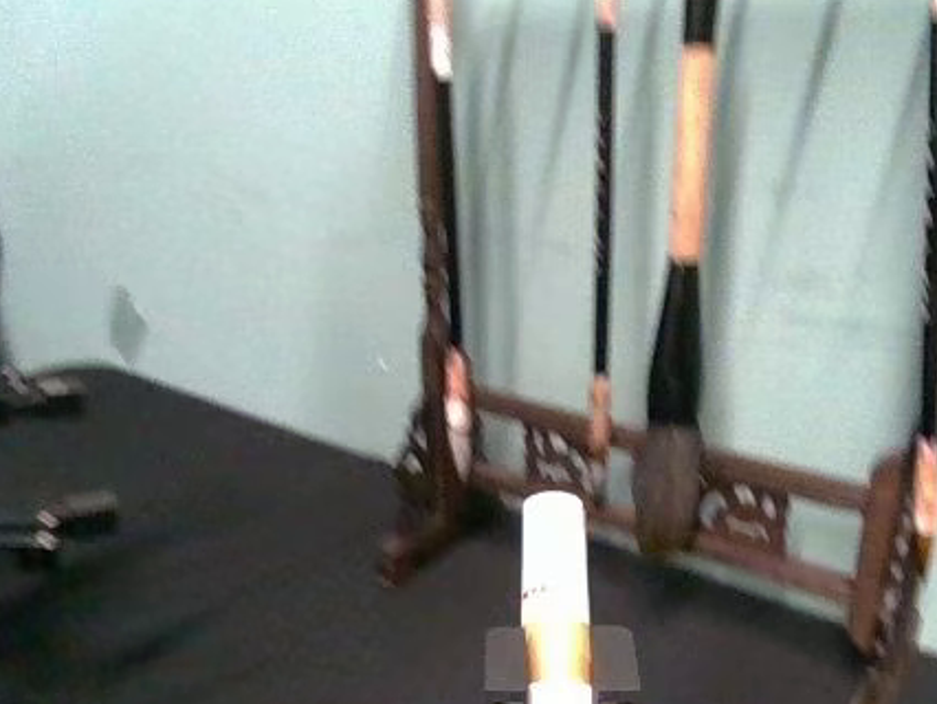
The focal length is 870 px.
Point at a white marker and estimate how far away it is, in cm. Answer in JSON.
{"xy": [555, 612], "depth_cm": 15.9}
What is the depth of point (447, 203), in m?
0.42
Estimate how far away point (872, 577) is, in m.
0.35
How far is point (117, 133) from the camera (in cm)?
70.2
